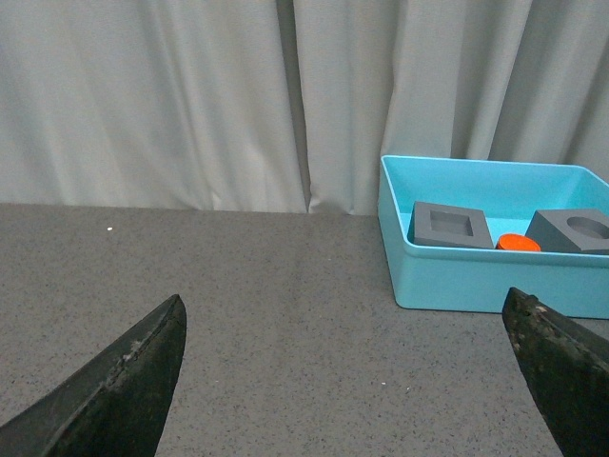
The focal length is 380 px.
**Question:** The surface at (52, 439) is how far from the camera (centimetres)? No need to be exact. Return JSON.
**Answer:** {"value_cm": 6}

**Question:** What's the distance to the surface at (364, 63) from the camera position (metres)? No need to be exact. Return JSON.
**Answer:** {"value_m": 0.52}

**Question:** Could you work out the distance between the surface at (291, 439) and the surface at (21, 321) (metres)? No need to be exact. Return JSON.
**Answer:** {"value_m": 0.34}

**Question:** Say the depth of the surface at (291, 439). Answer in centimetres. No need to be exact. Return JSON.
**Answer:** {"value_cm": 33}

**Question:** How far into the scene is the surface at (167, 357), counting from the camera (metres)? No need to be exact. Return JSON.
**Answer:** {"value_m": 0.09}

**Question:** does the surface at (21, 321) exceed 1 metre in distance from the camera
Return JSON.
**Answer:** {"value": false}

